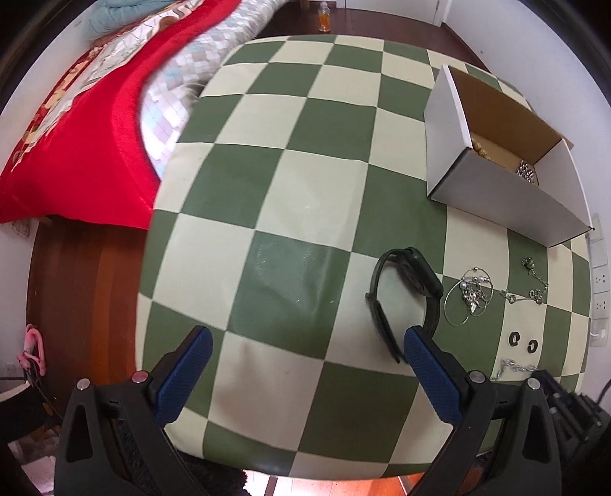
Input: depth of the black watch at <405, 290>
I need it in centimeters.
Output: 16.3 cm from the camera.
Input: How far away from the viewer does the spot at <140, 255> sit? I need it in centimeters.
Output: 67.2 cm, roughly.
Input: How far do you reckon the spot at <288, 210> is from the black watch at <405, 290>? I need it in centimeters.
Output: Somewhere around 11.0 cm.
Input: Determine the distance from the spot at <314, 255> to the spot at <459, 197>. I need it in centimeters.
Output: Roughly 13.0 cm.
Input: What depth does the camera see the spot at <248, 247> at? I need it in centimeters.
Output: Somewhere near 17.7 cm.
Input: Less than 7 cm from the camera: is that where the spot at <459, 197> is?
Output: No
Input: What is the Euclidean distance between the spot at <281, 298> and the spot at <248, 247>? I need it in centimeters.
Output: They're about 4.7 cm apart.
